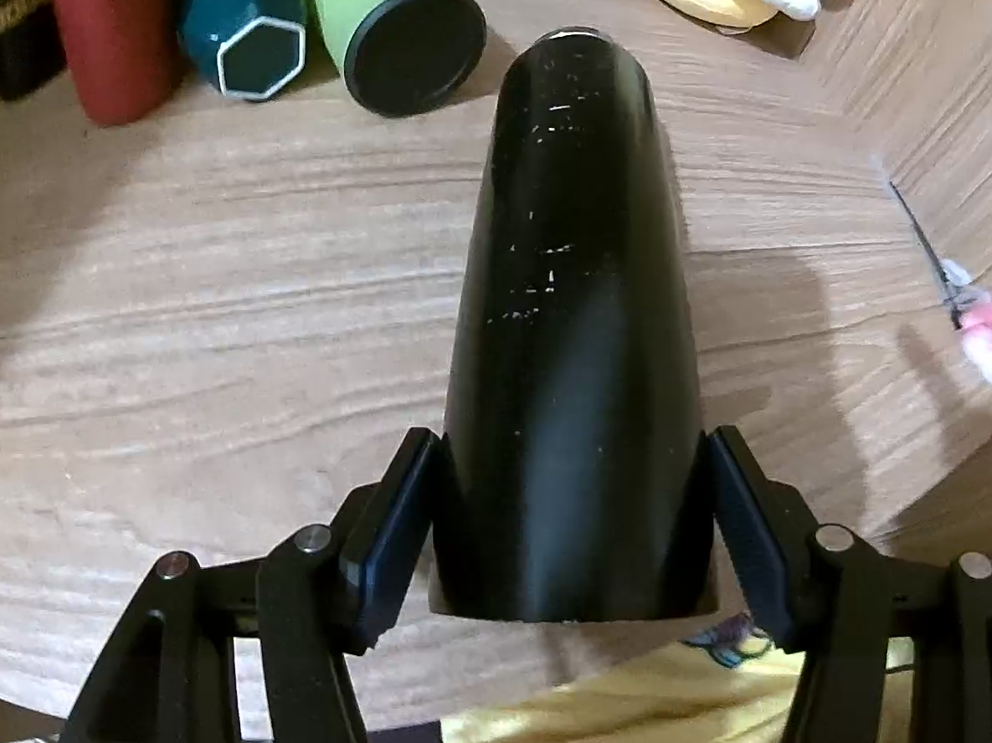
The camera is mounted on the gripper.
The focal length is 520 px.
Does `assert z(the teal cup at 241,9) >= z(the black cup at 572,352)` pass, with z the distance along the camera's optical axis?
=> yes
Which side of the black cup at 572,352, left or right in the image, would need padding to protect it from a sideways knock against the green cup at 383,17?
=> left
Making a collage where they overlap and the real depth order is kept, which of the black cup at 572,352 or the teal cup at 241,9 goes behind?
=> the teal cup
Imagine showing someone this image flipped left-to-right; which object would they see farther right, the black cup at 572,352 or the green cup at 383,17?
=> the green cup
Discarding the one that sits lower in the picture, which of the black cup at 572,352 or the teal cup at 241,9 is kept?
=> the teal cup
